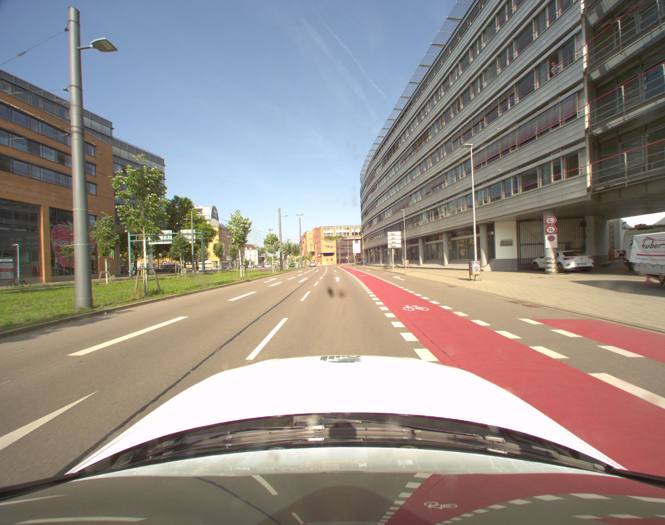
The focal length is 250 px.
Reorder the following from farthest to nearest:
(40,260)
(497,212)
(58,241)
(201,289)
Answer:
(58,241) > (40,260) > (497,212) > (201,289)

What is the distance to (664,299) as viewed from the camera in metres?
7.29

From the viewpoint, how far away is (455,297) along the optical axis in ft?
32.5

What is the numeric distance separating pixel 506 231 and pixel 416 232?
13.1 metres

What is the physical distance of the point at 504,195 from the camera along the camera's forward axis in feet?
75.3

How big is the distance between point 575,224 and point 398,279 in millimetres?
15783

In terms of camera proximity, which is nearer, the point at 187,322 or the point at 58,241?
the point at 187,322

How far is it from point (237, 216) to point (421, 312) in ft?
63.4

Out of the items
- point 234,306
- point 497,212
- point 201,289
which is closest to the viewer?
point 234,306

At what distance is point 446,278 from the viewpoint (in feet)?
59.8

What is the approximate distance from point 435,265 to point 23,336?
1240 inches

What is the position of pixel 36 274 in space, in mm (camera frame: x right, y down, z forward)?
(-39725, 1808, 32828)

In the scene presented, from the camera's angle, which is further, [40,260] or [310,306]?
[40,260]

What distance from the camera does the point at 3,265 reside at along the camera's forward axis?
29.9 m

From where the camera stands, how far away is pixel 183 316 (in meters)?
7.07

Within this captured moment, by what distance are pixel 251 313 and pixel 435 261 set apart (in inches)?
1117

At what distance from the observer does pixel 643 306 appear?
6.67 metres

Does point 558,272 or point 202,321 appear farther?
point 558,272

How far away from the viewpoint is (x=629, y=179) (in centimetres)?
1317

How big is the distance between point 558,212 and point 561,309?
15.4 metres

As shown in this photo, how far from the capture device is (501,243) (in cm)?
2205

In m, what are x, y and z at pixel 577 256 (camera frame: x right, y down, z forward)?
(15.95, -0.32, 16.48)

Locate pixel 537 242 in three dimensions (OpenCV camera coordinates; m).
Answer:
(17.08, -1.57, 21.20)
